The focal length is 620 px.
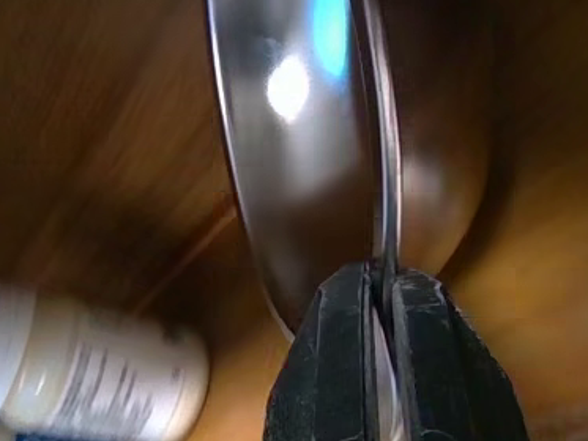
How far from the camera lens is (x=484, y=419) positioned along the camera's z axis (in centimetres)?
7.1

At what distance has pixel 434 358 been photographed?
0.261 feet

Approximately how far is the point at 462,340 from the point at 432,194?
0.158 ft

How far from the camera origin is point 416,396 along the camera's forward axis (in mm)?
75

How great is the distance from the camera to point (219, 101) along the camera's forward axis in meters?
0.255

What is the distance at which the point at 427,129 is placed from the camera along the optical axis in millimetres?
119

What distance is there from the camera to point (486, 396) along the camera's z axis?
7.4 cm

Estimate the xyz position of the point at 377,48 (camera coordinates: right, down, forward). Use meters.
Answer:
(0.014, -0.028, 0.102)

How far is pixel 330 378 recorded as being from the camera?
3.13 inches

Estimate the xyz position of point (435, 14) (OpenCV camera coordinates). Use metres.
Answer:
(0.027, -0.039, 0.118)

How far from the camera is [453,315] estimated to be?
0.089 metres

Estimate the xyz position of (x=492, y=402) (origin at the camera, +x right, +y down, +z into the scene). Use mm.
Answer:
(24, 22, 73)

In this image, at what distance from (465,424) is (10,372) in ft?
0.966

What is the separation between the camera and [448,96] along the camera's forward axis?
0.398ft
